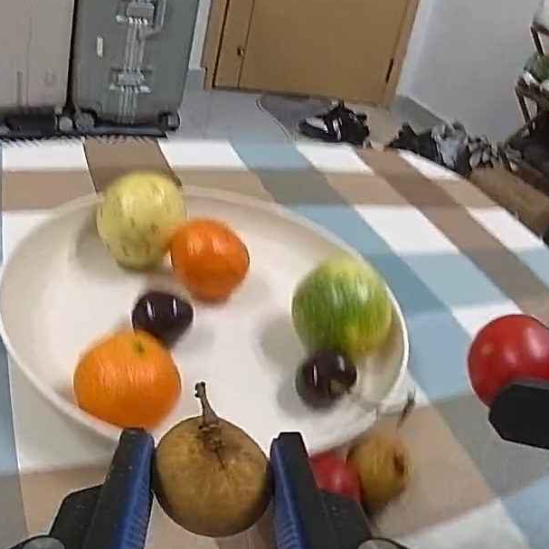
(1) Which is safer from a crop that removes the top part of the photo, the pale yellow fruit at (x=139, y=218) or the small yellow-brown fruit at (x=380, y=468)?
Solution: the small yellow-brown fruit
(2) After a horizontal mirror of the image, is the small yellow-brown fruit at (x=380, y=468) found to the left or right of the brown stemmed fruit at (x=212, y=477)?
Solution: left
(3) Under the convention that brightness falls off with distance from the lens in a depth image, which object shows up more brightly, the green-and-yellow fruit at (x=341, y=305) or the brown stemmed fruit at (x=212, y=477)?
Solution: the brown stemmed fruit
(4) Measuring each object's horizontal distance from the right edge of the image, which is closer, the green-and-yellow fruit at (x=341, y=305) or the brown stemmed fruit at (x=212, y=477)?
Solution: the green-and-yellow fruit
(5) Adding atmospheric haze in post, where far objects fade toward gray, which of the brown stemmed fruit at (x=212, y=477) or the small yellow-brown fruit at (x=380, y=468) would keep more of its original color?
Solution: the brown stemmed fruit
(6) If both were moved onto an empty tray, which would take up less of its surface, the brown stemmed fruit at (x=212, y=477) or the pale yellow fruit at (x=139, y=218)?
Solution: the brown stemmed fruit
